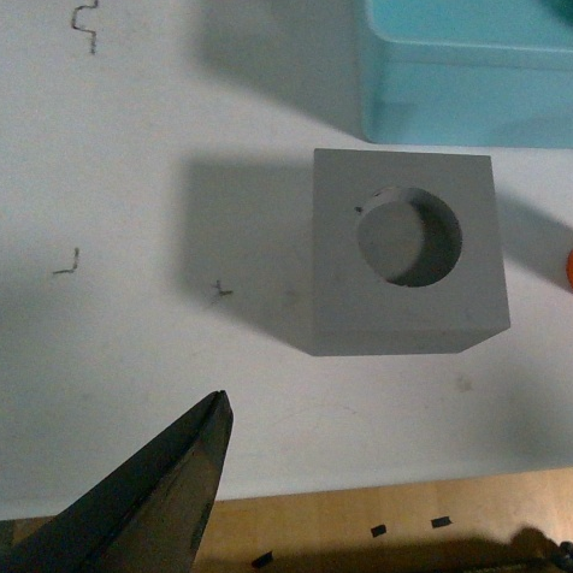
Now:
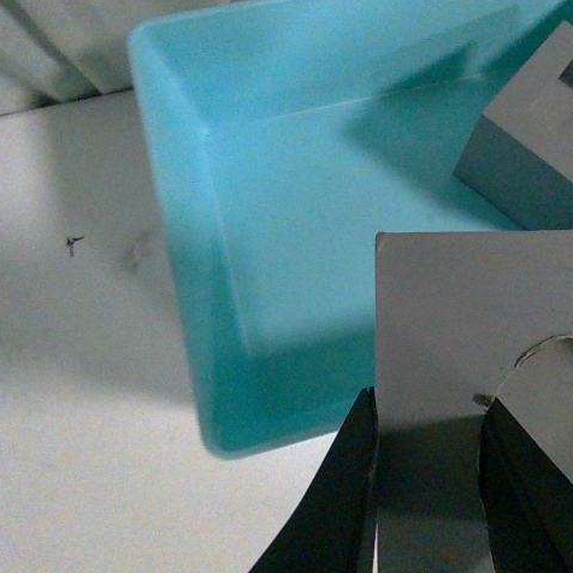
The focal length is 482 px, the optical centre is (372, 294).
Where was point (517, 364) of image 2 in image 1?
moved
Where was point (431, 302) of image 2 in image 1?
moved
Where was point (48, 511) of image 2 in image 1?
[144, 161]
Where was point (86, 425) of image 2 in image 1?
[194, 102]
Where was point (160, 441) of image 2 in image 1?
[261, 131]
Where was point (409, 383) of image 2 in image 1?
moved
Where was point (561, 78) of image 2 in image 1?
out of view
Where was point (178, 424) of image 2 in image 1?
[280, 121]
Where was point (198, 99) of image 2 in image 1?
out of view
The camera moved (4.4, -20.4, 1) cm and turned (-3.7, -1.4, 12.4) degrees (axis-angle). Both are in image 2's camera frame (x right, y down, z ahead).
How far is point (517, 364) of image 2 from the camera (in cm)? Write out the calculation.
Match in image 1: it moved, so can't triangulate
Depth: about 9.0 cm
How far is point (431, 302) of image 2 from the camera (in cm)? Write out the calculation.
Match in image 1: it moved, so can't triangulate
Depth: about 9.1 cm
